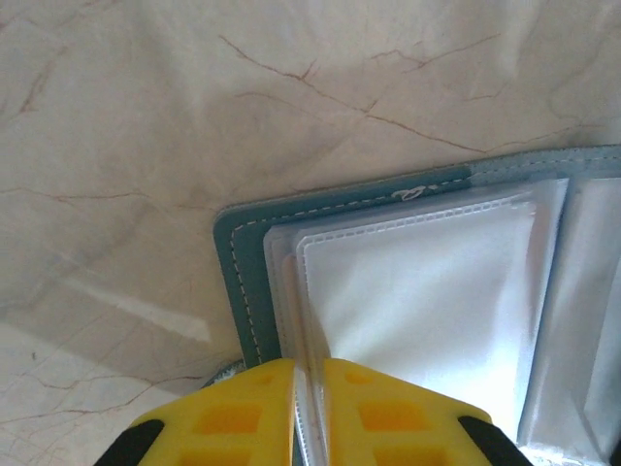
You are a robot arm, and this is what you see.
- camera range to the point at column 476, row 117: 8 cm
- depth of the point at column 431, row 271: 9 cm
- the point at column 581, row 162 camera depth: 9 cm
